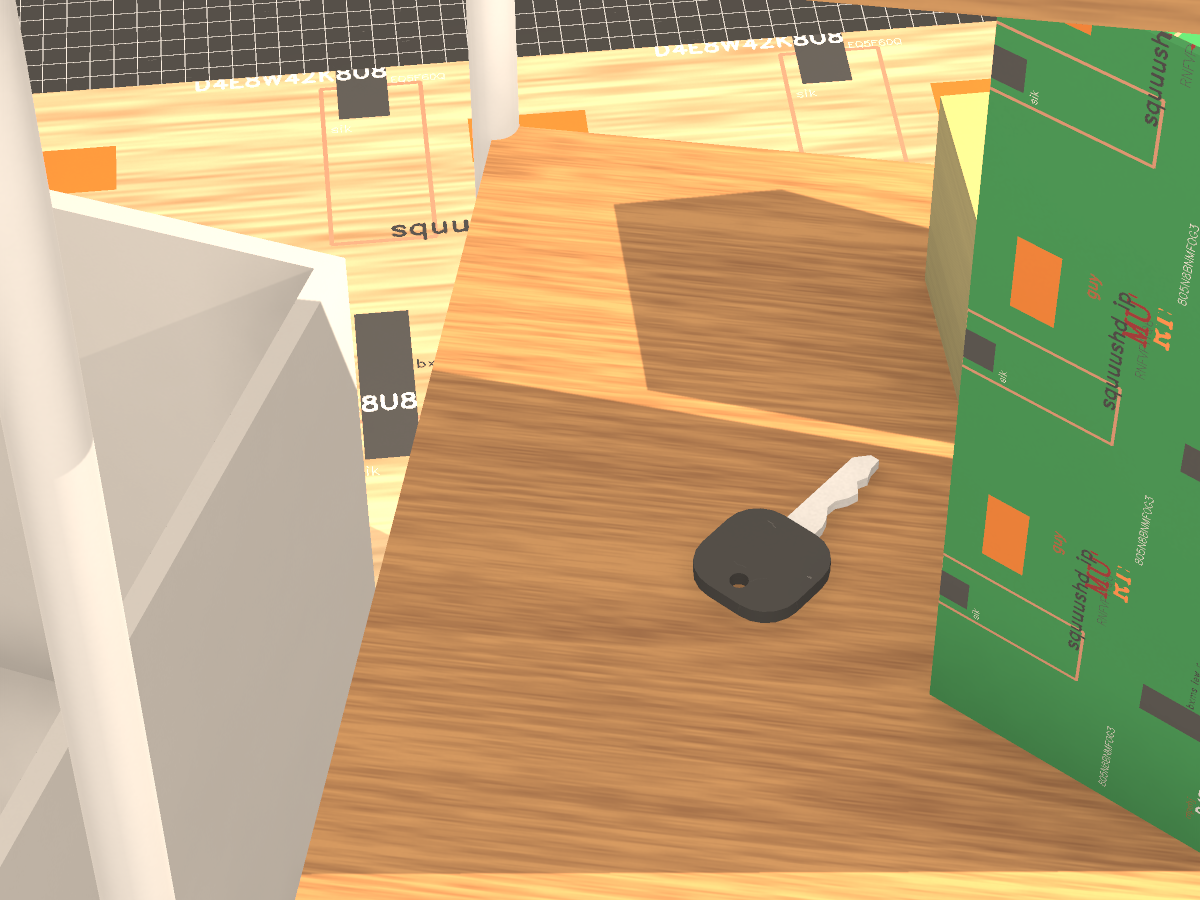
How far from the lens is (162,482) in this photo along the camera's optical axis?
0.974 meters

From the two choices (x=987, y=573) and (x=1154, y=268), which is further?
(x=987, y=573)

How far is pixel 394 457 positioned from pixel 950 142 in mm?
472

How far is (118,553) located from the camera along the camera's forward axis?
3.302 feet

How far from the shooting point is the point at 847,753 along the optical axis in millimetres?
648

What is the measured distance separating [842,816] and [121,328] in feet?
1.180

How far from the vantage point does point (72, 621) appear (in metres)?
0.443

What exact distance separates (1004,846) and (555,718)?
0.092 metres

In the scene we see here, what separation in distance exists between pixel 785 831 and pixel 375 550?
1.602ft

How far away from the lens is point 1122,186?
535 mm

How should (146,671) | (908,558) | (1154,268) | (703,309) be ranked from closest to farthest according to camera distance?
(1154,268) < (908,558) < (703,309) < (146,671)

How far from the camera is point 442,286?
119.6 cm

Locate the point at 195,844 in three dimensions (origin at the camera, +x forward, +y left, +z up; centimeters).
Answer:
(88.1, 10.8, -10.5)

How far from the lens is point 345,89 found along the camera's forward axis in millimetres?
1272

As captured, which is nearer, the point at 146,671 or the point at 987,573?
the point at 987,573

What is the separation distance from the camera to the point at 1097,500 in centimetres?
58.7

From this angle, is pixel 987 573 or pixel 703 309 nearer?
pixel 987 573

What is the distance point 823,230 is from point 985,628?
148 millimetres

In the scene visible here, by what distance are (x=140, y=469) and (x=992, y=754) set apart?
39.2 centimetres

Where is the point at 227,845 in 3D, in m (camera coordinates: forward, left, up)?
(0.908, 0.103, -0.109)

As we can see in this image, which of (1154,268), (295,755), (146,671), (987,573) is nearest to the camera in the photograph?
(1154,268)

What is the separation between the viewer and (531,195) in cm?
76.0

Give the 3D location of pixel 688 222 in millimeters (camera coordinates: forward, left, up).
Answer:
(753, -20, 52)
